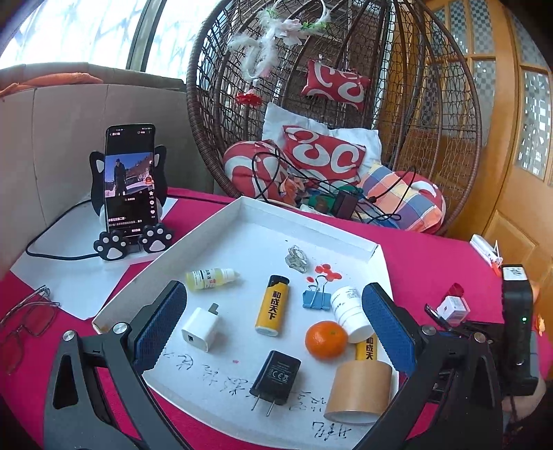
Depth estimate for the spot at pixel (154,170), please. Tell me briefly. The range from the camera to the spot at pixel (154,170) is 0.244 m.
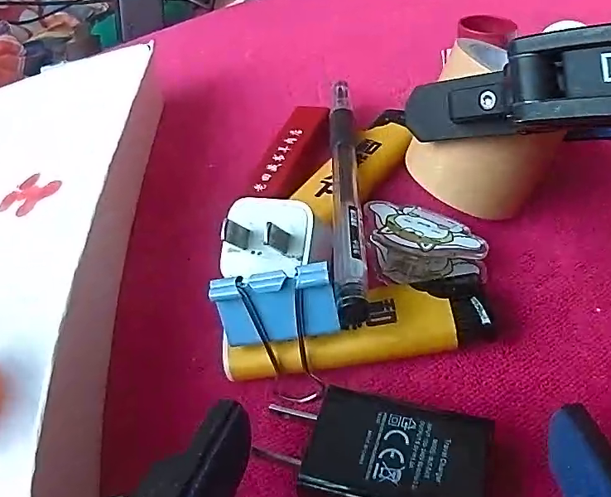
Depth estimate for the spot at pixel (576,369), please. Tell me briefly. The range from the camera to the spot at pixel (576,369) is 0.130 m.
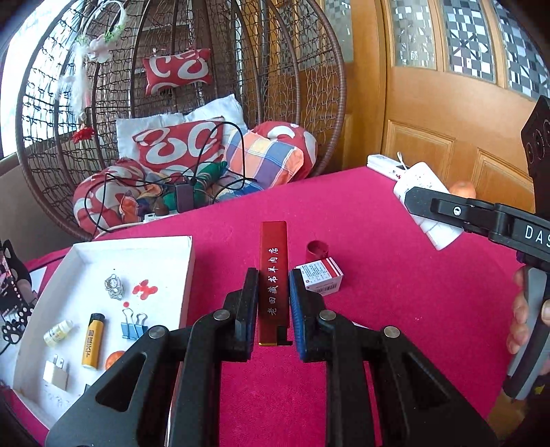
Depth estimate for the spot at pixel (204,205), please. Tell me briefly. The range from the camera to the spot at pixel (204,205) is 0.493 m.
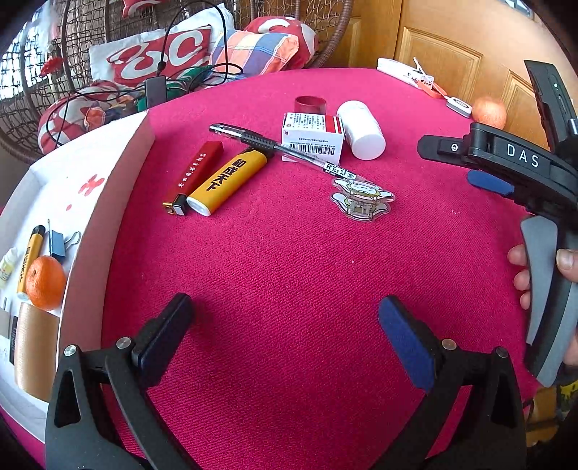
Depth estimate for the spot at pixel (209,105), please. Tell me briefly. The range from the camera to the spot at pixel (209,105) is 0.264 m.
